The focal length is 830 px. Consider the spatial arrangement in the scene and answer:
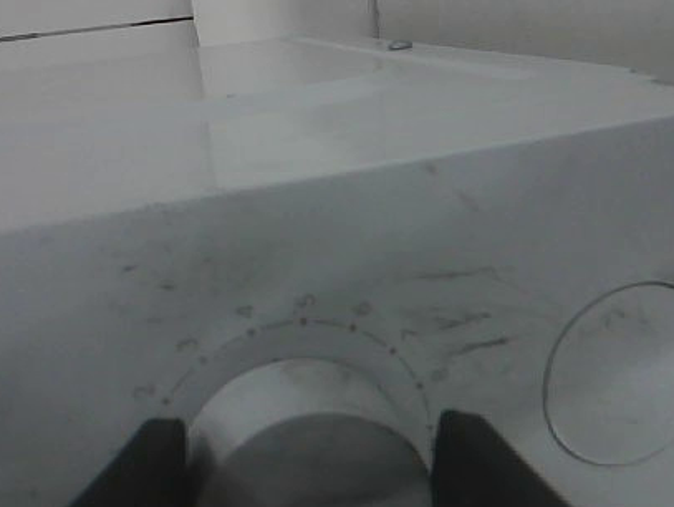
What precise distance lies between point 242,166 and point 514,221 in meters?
0.045

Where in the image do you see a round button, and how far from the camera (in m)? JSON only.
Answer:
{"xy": [633, 375], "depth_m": 0.151}

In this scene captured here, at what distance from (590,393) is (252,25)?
525 millimetres

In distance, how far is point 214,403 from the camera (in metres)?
0.126

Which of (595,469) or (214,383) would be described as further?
(595,469)

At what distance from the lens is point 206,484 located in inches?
4.45

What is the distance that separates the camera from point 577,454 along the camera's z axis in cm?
15.3

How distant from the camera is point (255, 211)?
123 mm

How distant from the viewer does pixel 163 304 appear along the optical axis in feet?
0.402

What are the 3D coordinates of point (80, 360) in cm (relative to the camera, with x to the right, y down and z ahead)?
(-3.8, 1.6, 12.1)

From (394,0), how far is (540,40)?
0.388 feet

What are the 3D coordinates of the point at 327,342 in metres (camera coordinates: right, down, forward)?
(-0.002, 0.014, 0.132)

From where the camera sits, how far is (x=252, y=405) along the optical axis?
119 millimetres

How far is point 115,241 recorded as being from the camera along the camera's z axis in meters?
0.118

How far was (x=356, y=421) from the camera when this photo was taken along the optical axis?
116 millimetres

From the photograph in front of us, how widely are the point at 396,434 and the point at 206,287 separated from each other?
0.035 meters

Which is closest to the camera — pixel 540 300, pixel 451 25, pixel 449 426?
pixel 449 426

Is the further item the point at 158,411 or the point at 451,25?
the point at 451,25
